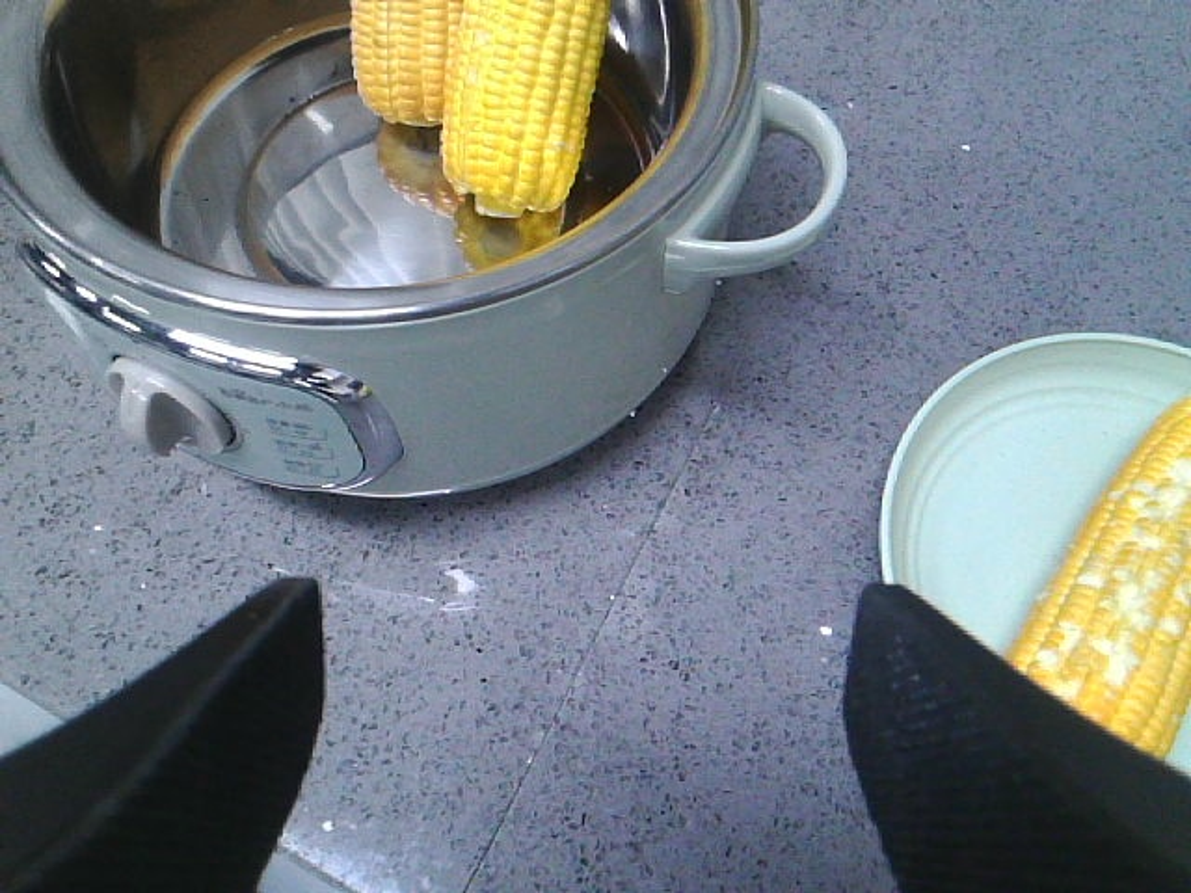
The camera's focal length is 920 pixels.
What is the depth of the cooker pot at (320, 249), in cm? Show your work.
True size ≈ 22.1 cm
Opposite edges: (19, 249), (802, 249)
Size in the image = 802 − 19 = 783 px
Distance from the camera = focal length × true size ÷ size in the image = 920 × 22.1 ÷ 783 = 26.0 cm
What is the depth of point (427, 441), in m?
0.284
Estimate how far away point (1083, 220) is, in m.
0.436
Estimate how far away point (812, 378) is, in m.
0.389
